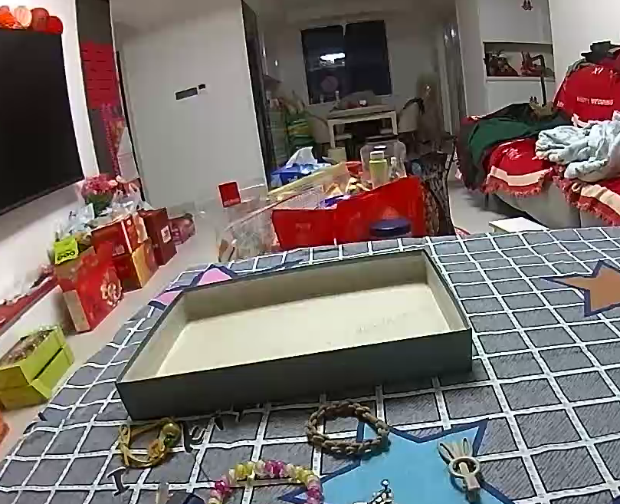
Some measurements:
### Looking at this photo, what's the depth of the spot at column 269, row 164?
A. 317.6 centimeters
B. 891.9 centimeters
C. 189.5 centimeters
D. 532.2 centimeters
D

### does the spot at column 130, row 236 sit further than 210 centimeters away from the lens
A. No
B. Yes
B

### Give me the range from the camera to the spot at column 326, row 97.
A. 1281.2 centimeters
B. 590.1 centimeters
B

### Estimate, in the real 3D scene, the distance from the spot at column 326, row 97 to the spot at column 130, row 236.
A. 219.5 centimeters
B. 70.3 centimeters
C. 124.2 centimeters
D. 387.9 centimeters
D

